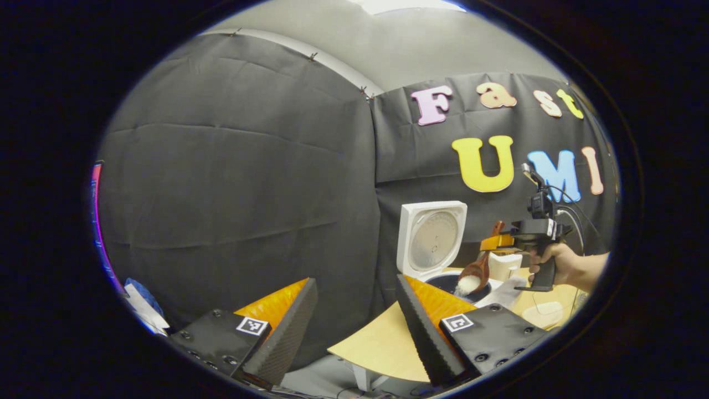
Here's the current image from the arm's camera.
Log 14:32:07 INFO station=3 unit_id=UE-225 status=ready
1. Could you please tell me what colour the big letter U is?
The letter U is yellow.
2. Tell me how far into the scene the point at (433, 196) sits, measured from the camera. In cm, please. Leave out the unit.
95.4
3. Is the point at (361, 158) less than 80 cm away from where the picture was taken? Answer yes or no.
No
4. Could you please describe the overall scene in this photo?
A fisheye view shows a room hung with black curtains, with colourful letters spelling "Fast UMI" on the right-hand side. Below them, a hand holds a gripper device with a brown spoon near an open rice cooker on a table. Two gripper jaws reach in from the bottom of the view.
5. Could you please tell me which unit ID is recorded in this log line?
The recorded unit ID is UE-225.
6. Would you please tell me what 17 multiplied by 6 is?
It is 102.
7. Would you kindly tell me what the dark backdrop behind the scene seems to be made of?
It seems to be made of fabric.
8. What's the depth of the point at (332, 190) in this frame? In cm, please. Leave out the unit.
86.8
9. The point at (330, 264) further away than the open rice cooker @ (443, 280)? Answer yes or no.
Yes
